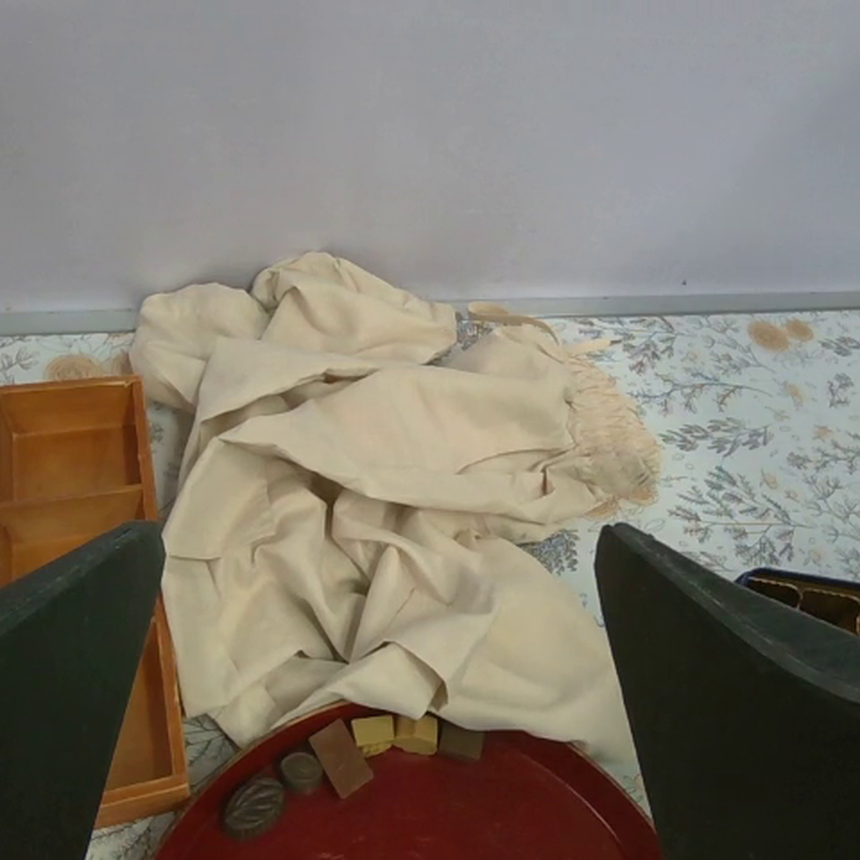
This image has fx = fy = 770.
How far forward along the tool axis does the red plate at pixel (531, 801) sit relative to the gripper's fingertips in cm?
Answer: 3.8 cm
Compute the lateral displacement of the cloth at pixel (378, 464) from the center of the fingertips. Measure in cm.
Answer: Left by 0.6 cm
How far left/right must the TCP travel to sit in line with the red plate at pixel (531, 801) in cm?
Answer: Right by 8.0 cm
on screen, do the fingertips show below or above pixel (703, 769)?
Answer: Above
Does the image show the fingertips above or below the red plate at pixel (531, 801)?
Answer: Above
